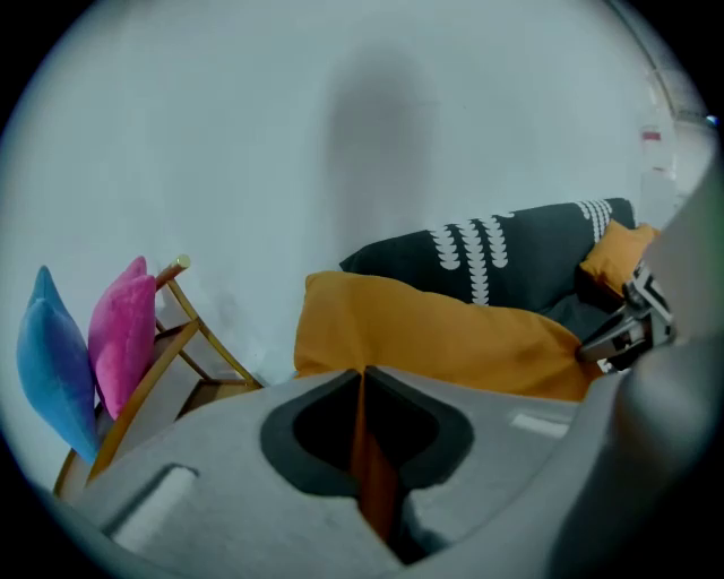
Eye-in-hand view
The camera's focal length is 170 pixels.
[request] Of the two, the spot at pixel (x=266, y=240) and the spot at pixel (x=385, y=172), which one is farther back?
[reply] spot at pixel (x=266, y=240)
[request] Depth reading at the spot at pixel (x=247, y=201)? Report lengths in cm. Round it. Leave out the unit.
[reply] 34
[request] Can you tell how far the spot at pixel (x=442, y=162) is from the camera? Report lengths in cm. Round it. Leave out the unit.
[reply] 31
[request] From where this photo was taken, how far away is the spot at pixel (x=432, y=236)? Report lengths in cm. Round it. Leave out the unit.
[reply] 35
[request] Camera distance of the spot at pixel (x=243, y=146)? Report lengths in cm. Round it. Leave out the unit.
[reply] 27
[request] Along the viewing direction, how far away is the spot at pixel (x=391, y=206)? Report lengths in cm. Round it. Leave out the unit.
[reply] 36
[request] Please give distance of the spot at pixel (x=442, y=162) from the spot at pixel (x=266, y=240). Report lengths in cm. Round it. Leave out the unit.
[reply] 46
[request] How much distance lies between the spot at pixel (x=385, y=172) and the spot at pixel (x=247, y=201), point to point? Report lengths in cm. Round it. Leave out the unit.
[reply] 33
